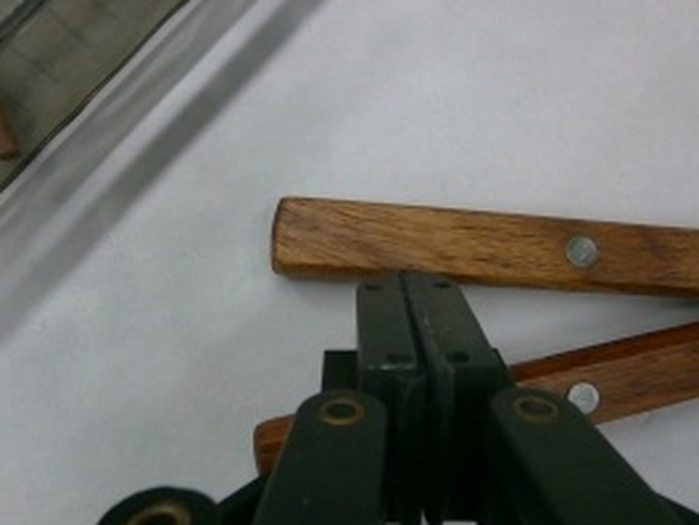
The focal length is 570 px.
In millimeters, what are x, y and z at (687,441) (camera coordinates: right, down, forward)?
(68, 36, 113)

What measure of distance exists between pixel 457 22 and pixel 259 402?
9.7 centimetres

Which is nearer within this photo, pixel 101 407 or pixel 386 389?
pixel 386 389

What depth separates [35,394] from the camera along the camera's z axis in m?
0.120

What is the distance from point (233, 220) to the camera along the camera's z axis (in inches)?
4.99

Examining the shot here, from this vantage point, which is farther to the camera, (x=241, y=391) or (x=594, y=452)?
(x=241, y=391)

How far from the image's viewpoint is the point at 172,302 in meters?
0.123

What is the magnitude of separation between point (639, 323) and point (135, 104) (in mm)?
122

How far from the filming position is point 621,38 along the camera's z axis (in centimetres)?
13.2

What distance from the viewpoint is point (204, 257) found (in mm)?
125

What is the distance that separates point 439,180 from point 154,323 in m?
0.069

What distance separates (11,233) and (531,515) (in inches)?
4.82

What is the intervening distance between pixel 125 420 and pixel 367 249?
0.062 metres

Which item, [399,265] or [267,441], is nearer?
[267,441]

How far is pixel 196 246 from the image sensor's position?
0.126 meters

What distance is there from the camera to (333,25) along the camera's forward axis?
0.136 metres

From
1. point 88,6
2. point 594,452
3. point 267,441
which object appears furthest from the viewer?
point 88,6

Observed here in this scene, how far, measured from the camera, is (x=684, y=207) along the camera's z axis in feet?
0.404

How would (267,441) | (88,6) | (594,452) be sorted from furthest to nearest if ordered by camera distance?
(88,6) > (267,441) > (594,452)

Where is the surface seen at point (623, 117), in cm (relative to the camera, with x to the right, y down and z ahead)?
(6.2, -3.3, 12.8)

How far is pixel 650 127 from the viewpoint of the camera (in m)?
0.127

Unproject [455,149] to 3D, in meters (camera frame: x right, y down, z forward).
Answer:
(0.024, -0.025, 0.128)
